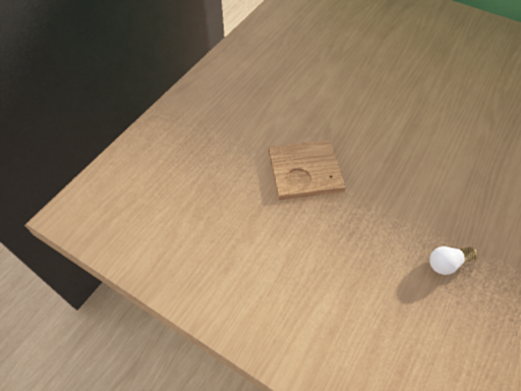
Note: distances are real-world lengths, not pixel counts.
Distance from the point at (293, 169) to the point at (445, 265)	219 millimetres
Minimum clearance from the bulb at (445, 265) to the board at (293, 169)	131 millimetres
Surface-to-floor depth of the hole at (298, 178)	5 millimetres
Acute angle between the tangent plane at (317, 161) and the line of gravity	90°
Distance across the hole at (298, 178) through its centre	34 millimetres
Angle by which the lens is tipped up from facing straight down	33°
